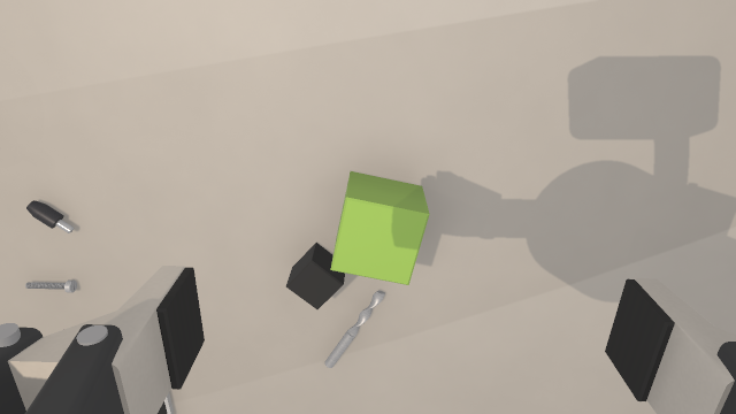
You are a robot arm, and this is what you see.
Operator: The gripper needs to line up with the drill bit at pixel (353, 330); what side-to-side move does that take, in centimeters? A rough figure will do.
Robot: Left by 2 centimeters
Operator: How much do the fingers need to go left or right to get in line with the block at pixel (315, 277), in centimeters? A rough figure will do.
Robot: Left by 5 centimeters
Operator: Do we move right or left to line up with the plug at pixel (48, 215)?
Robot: Left
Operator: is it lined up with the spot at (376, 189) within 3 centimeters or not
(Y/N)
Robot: N
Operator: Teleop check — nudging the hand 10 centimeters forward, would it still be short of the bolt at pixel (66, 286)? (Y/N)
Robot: Y
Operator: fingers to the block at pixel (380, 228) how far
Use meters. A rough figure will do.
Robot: 0.17 meters
